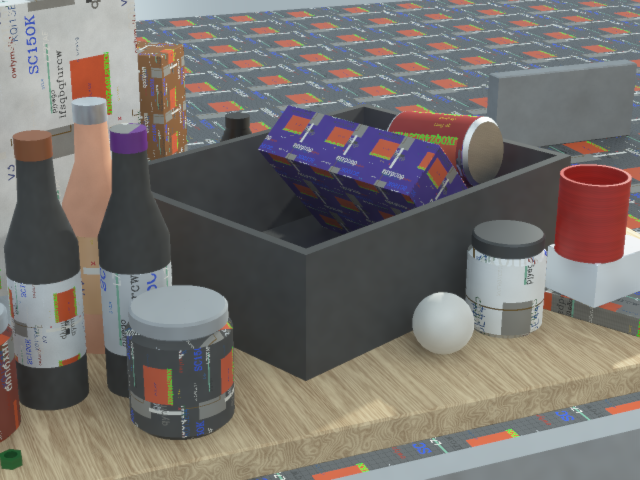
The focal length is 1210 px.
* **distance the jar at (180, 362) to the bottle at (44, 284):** 132 millimeters
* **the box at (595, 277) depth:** 1152 millimeters
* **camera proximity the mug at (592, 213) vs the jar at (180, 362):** the jar
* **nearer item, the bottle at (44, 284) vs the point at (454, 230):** the bottle at (44, 284)
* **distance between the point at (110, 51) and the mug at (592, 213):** 499 millimeters
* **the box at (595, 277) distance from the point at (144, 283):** 436 millimeters
